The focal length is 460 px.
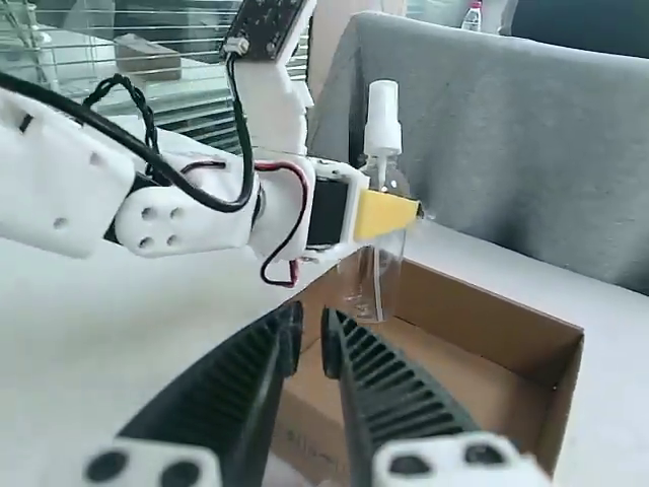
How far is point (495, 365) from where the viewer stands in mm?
320

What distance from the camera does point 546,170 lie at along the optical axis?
0.434 metres

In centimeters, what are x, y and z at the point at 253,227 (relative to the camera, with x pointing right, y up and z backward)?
(-3.5, 0.7, -19.3)

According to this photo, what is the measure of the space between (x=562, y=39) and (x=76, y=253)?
2.378 feet

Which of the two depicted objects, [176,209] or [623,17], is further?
[623,17]

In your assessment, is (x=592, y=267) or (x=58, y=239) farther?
(x=592, y=267)

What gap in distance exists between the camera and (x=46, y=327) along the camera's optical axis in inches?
12.03

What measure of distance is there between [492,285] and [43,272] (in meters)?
0.377

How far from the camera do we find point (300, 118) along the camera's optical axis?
0.188 meters

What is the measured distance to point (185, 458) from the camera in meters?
0.071

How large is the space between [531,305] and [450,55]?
25.0cm

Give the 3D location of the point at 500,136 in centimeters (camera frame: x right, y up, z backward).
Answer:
(16.1, 10.4, -44.6)

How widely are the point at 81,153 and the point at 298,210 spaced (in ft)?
0.279

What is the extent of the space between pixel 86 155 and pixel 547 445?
252 millimetres

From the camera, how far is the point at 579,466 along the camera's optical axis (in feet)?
0.844

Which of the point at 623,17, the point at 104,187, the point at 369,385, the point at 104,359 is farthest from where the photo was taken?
the point at 623,17

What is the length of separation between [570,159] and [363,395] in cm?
39.8

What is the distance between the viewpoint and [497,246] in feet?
1.603

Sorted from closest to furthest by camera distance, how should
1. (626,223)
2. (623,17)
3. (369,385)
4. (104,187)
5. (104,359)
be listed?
(369,385)
(104,187)
(104,359)
(626,223)
(623,17)

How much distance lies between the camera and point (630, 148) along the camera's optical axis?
1.259ft

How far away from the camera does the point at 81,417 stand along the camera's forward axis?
0.251 meters

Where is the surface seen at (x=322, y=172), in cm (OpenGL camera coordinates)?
(-0.5, 3.1, -20.1)

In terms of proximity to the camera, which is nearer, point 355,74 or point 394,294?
point 394,294
